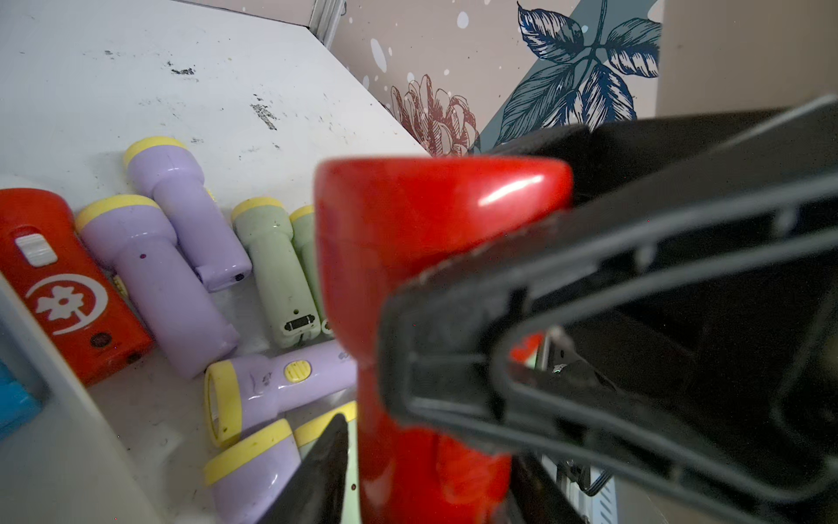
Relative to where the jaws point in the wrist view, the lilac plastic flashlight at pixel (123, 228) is 1.9 centimetres up.
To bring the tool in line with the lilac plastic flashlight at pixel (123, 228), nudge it left.
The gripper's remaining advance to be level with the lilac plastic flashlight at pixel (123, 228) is 11.1 centimetres.
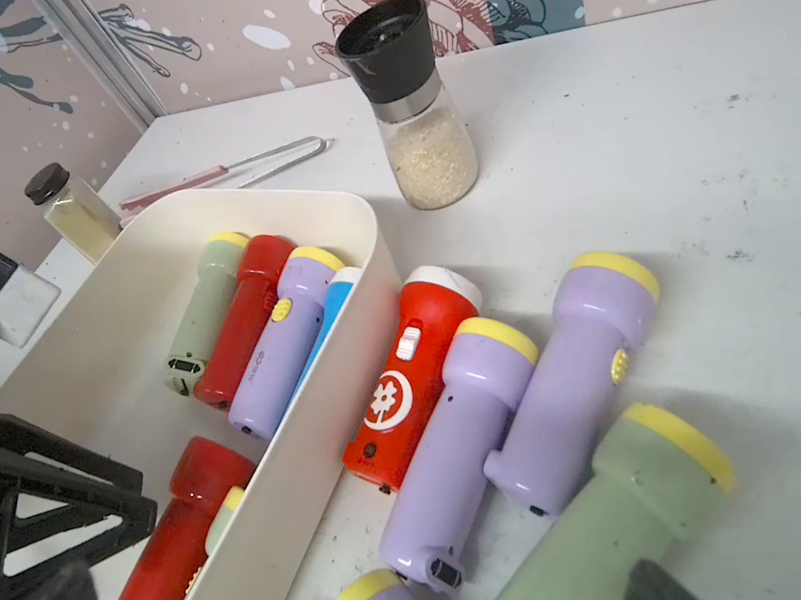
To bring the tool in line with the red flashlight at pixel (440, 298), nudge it right.
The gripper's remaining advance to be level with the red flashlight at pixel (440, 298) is 20.1 centimetres.
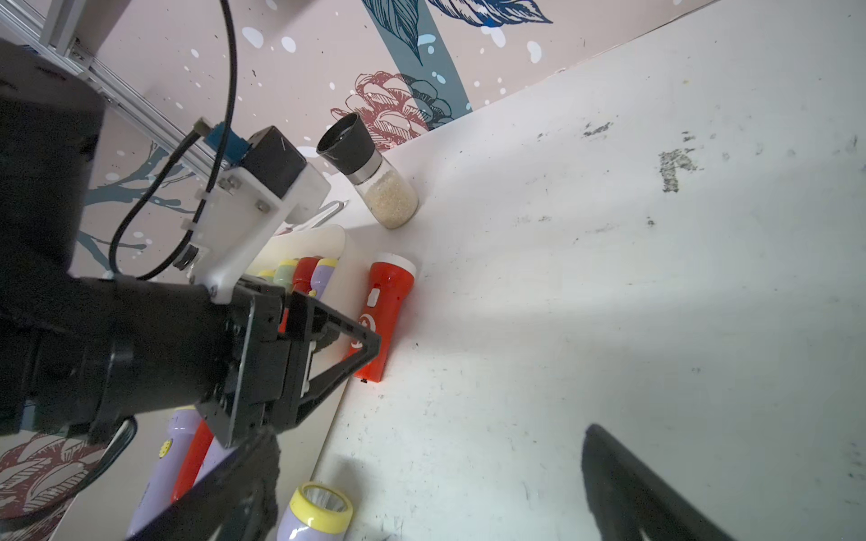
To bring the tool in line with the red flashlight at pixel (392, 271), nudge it left.
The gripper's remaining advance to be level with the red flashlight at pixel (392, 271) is 20.7 centimetres.
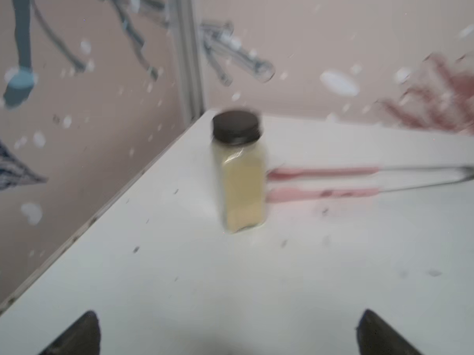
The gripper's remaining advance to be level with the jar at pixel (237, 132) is 14.7 centimetres.
